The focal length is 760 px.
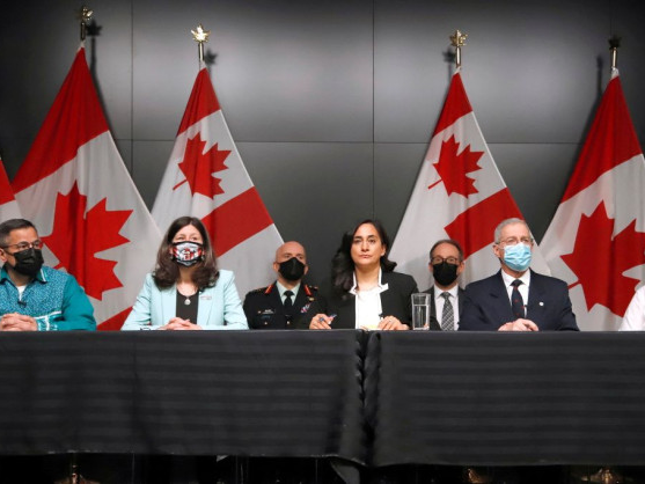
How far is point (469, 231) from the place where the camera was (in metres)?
4.20

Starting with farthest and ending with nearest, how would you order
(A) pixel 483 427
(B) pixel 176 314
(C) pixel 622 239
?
(C) pixel 622 239, (B) pixel 176 314, (A) pixel 483 427

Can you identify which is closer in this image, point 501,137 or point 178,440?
point 178,440

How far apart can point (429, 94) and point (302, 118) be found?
0.77 metres

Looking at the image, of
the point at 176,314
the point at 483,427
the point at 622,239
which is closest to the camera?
the point at 483,427

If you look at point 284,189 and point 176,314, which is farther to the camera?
point 284,189

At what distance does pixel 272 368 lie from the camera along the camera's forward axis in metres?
2.04

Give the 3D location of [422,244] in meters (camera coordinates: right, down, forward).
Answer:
(0.56, 0.02, 4.23)

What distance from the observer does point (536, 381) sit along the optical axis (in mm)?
1985

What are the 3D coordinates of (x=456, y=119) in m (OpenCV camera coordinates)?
(0.77, -0.70, 4.35)

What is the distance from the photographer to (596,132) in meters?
4.32

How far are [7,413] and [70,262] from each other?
2142mm

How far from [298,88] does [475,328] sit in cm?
222

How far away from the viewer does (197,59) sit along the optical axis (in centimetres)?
458

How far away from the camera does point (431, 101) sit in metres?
4.55

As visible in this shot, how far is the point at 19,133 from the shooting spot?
4559 millimetres

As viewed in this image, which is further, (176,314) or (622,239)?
(622,239)

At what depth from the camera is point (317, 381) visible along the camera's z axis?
2035 millimetres

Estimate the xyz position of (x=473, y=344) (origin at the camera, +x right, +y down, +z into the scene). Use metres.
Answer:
(0.40, 0.27, 2.01)

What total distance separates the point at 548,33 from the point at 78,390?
11.8 feet

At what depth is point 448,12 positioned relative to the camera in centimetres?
458

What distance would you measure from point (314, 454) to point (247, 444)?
180 millimetres

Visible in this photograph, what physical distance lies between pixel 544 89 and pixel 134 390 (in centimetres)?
335
